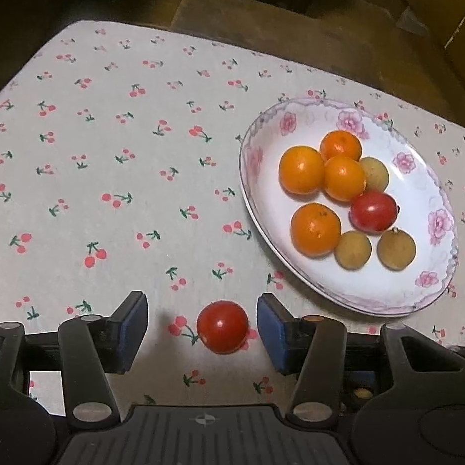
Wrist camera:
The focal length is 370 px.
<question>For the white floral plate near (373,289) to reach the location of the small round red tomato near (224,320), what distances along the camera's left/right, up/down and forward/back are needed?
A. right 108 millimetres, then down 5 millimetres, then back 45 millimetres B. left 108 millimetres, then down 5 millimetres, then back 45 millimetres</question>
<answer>B. left 108 millimetres, then down 5 millimetres, then back 45 millimetres</answer>
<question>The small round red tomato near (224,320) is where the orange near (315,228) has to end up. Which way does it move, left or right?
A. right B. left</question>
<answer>B. left</answer>
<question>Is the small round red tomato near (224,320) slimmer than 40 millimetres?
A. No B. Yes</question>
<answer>B. Yes</answer>
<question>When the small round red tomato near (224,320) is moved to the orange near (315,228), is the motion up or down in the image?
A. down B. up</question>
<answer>B. up</answer>
